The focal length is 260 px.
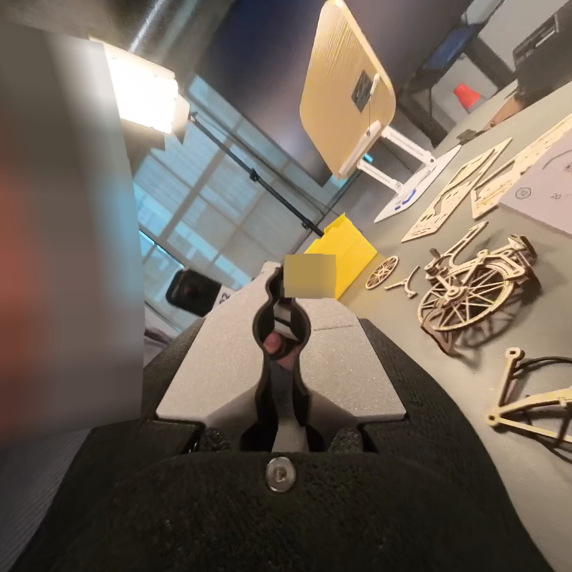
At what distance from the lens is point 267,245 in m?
3.115

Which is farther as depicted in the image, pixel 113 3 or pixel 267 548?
pixel 113 3

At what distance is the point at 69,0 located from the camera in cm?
190.5

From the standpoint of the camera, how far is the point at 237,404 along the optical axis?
0.067 meters

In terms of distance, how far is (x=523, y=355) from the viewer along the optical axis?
0.138 metres

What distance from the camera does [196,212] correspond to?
3.112 m

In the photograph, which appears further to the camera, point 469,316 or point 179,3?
point 179,3

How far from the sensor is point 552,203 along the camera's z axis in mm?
137

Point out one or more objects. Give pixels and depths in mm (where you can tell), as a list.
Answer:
- partly built spoked wheel assembly (470,291): 196 mm
- white jointed stand (346,83): 550 mm
- grey booklet (551,200): 137 mm
- small spoked wheel (381,271): 419 mm
- dark cord (545,359)
- yellow bin (342,248)

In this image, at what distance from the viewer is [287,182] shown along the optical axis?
2978mm

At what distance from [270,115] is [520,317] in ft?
5.532

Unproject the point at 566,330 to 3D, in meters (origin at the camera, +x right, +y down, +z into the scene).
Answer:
(0.143, 0.023, 0.135)

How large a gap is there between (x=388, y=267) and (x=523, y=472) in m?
0.323

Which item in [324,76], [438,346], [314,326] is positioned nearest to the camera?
[314,326]

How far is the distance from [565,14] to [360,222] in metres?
2.610

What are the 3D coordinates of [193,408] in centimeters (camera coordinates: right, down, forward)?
(-2.3, 3.1, 6.5)

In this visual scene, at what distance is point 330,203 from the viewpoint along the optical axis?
2.964m

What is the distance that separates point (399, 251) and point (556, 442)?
13.98 inches
